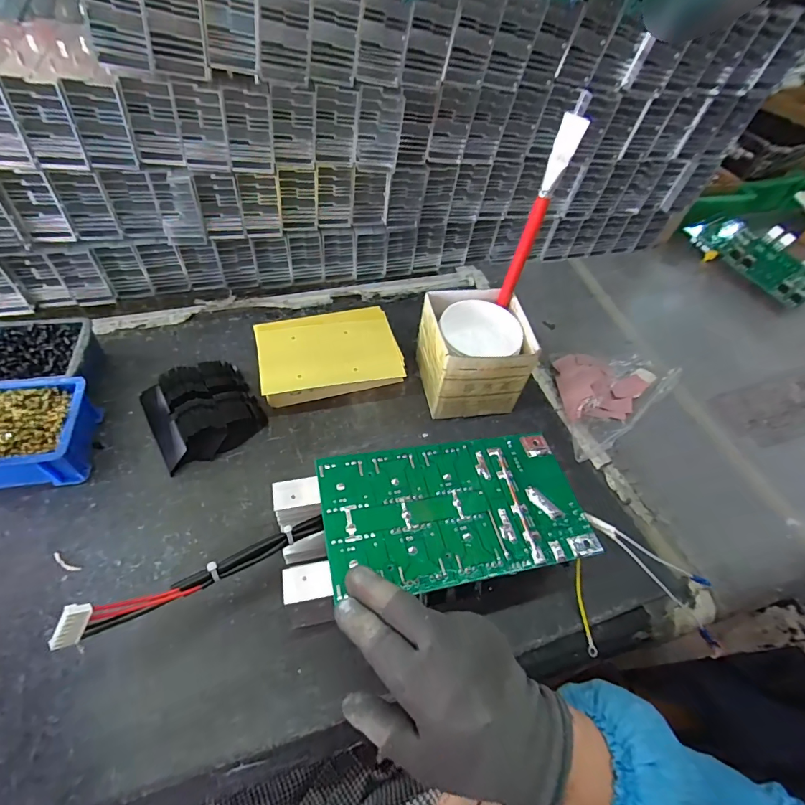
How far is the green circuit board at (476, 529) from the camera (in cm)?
37.1
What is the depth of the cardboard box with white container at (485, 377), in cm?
52.9
